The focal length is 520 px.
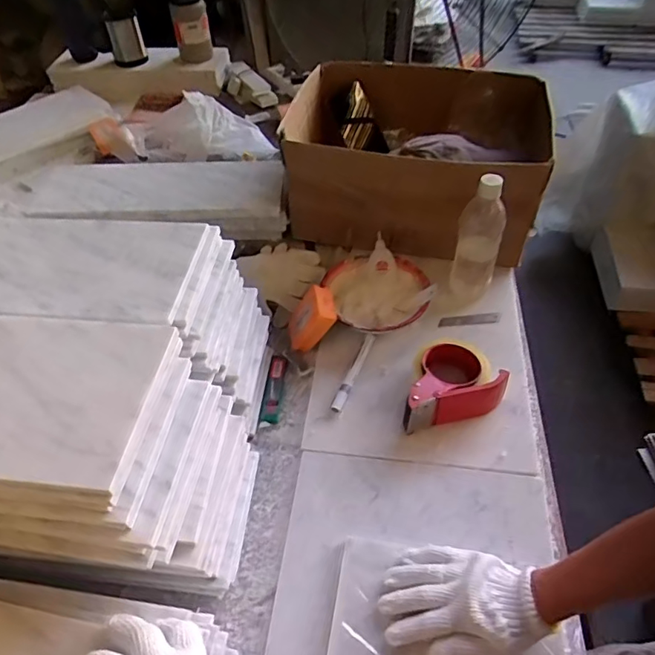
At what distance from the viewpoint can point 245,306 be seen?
0.70 meters

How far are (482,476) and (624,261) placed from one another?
4.233 feet

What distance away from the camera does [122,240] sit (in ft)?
1.95

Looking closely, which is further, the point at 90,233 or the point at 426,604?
the point at 90,233

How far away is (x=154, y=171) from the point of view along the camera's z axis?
997 mm

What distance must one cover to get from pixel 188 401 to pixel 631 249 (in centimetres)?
164.3

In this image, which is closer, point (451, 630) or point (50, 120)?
point (451, 630)

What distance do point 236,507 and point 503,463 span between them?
0.34m

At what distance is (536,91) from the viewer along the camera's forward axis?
978mm

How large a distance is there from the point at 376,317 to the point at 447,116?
0.46 meters

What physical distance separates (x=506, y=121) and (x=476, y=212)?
0.35 m

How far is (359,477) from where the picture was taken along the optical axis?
65.9 centimetres

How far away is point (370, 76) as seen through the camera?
0.98 m

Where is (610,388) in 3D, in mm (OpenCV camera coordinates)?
(860, 184, 1585)

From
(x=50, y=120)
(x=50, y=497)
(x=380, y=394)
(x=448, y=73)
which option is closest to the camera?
(x=50, y=497)

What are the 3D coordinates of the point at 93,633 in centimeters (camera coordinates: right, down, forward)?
(-17.9, 23.4, 39.9)

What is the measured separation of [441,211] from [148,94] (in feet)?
3.14

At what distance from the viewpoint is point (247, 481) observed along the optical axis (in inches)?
24.32

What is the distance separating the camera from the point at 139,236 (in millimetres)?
597

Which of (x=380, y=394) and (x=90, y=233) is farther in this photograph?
(x=380, y=394)

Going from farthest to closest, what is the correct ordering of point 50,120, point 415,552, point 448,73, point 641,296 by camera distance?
1. point 641,296
2. point 50,120
3. point 448,73
4. point 415,552

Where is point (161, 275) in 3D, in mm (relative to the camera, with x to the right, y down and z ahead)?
(-176, -55, 554)

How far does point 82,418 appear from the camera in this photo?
1.334ft
